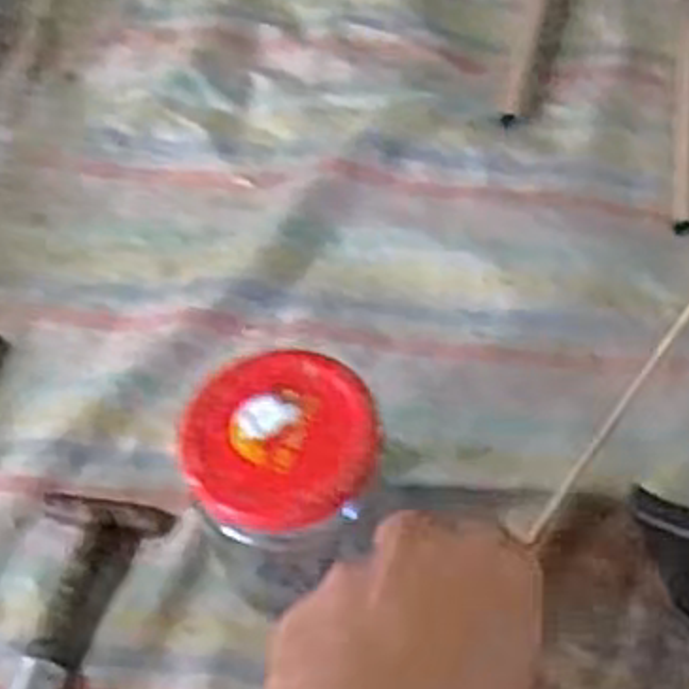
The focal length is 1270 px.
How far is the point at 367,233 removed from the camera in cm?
55.5

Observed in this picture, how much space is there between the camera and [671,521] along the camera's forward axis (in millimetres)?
350

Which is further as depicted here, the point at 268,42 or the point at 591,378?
the point at 268,42

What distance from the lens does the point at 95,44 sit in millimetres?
650

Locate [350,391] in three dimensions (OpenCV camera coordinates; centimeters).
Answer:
(0.2, 1.5, 41.2)

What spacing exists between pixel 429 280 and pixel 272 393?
0.15 metres

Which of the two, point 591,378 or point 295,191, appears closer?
point 591,378

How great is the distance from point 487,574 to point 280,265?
23.4 cm

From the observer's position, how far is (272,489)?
0.40 metres

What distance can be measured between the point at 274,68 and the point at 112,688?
30.7 centimetres

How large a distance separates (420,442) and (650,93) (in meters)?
0.21

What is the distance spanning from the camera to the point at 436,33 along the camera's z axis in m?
0.62

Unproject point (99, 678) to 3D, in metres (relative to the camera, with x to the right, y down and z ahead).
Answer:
(-0.088, 0.120, 0.456)

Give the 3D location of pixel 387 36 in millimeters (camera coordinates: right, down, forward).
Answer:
(22, -146, 624)

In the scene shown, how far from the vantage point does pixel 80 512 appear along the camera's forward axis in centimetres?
49.3

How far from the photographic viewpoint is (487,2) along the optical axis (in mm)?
636

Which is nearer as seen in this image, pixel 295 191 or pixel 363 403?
pixel 363 403

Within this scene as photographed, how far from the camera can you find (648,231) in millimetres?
542

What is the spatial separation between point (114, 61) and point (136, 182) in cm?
7.8

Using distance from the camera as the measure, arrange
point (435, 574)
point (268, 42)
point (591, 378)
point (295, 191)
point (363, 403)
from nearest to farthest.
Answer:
point (435, 574)
point (363, 403)
point (591, 378)
point (295, 191)
point (268, 42)

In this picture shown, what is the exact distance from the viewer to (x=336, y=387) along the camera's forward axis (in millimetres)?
412

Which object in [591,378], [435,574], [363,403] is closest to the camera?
[435,574]

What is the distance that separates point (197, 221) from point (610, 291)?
0.607 feet
